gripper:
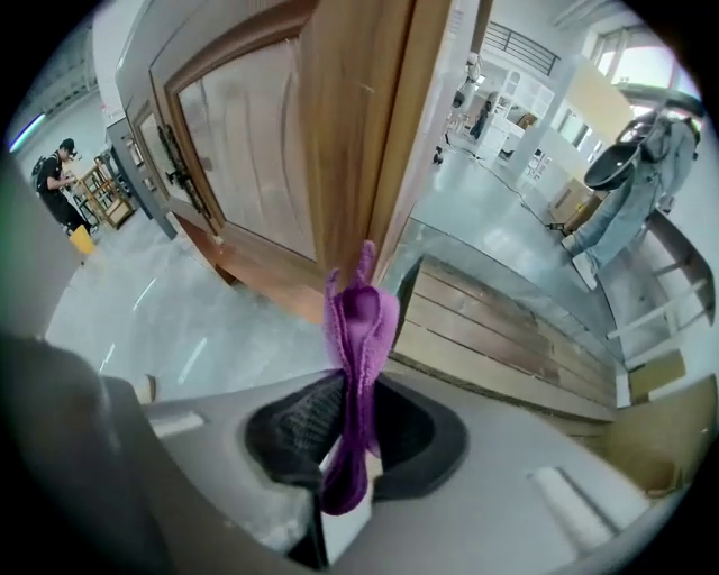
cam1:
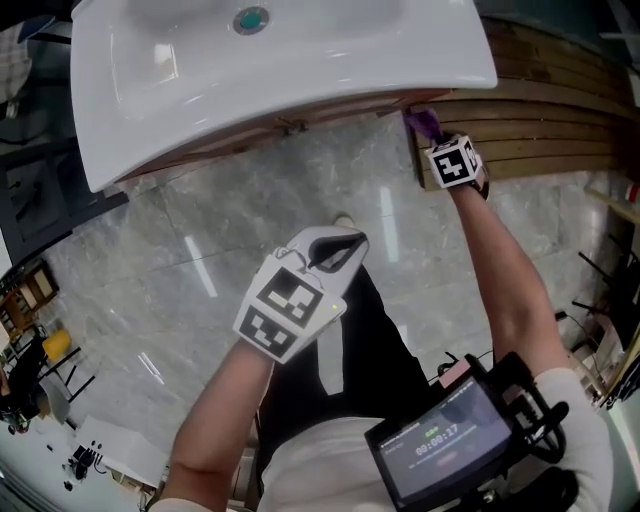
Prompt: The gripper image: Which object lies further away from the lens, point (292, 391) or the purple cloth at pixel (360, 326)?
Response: The purple cloth at pixel (360, 326).

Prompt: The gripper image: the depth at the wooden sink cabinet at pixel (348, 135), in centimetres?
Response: 8.3 cm.

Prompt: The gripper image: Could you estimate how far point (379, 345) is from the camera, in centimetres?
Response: 10.8 cm.

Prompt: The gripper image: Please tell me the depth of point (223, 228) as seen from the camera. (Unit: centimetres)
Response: 24.9 cm.

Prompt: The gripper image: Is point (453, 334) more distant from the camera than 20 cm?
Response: Yes.

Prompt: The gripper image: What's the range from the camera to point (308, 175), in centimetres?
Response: 11.8 cm.

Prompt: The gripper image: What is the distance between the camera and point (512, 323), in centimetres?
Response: 51.3 cm.

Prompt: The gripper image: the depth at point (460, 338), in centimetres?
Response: 46.9 cm.

